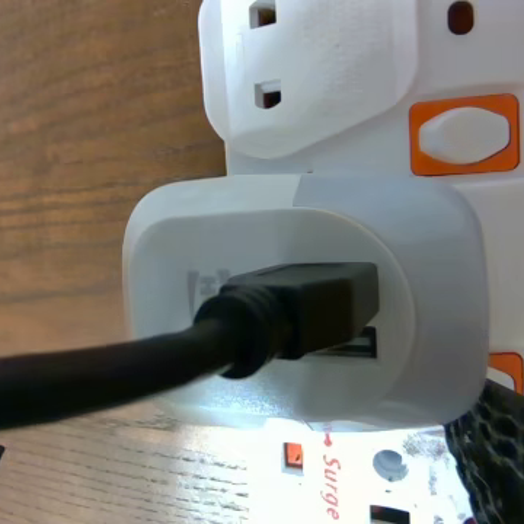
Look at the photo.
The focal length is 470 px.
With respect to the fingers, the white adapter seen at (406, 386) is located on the right.
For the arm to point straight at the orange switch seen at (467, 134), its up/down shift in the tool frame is 5.5 cm up.
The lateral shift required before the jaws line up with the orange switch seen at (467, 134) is 5.6 cm right.
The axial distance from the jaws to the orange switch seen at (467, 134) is 2.7 cm.
